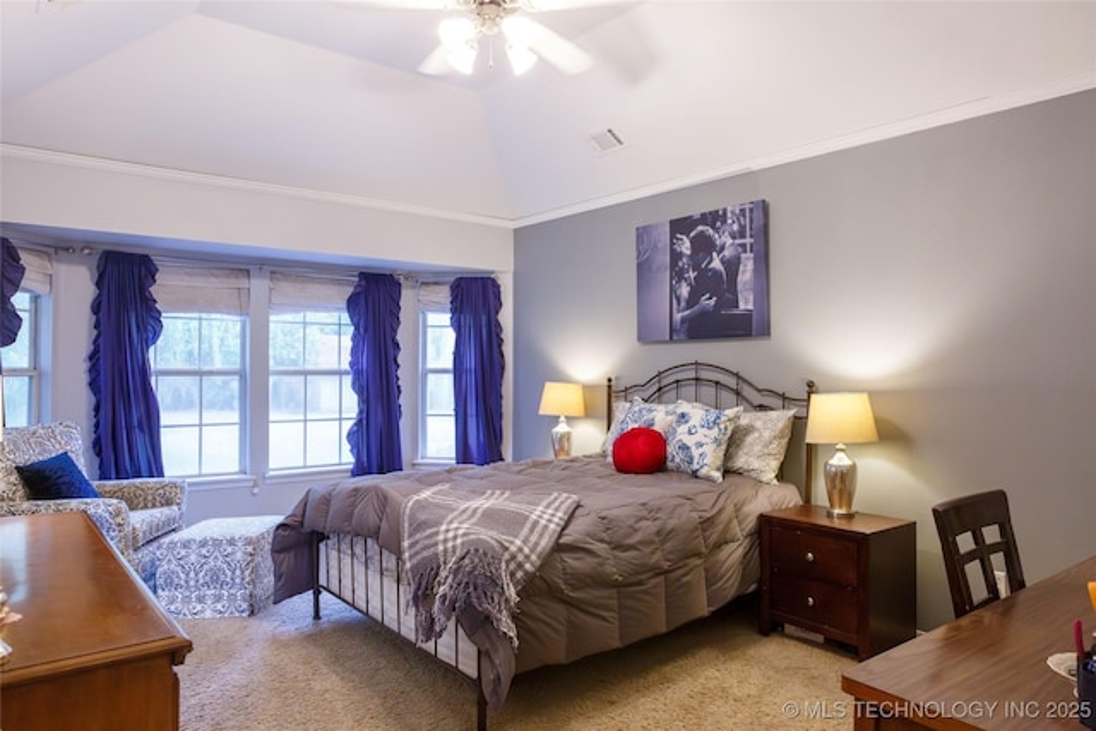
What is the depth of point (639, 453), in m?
3.719
